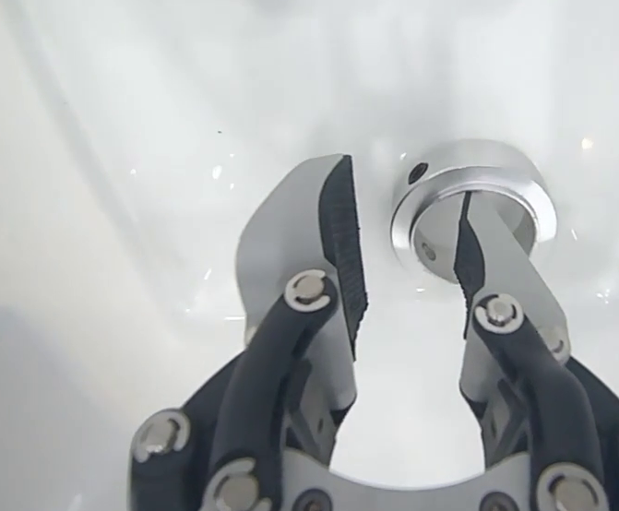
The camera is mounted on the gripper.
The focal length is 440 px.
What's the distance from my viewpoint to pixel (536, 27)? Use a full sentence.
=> The range from the camera to pixel (536, 27) is 9.5 centimetres.
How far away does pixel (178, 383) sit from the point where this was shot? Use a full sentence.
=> Along the camera's viewing axis, pixel (178, 383) is 23.1 centimetres out.
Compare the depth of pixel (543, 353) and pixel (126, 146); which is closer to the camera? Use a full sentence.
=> The nearer to the camera, of pixel (543, 353) and pixel (126, 146), is pixel (543, 353).
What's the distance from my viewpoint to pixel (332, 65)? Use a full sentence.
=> From where the picture was taken, pixel (332, 65) is about 11.4 centimetres away.
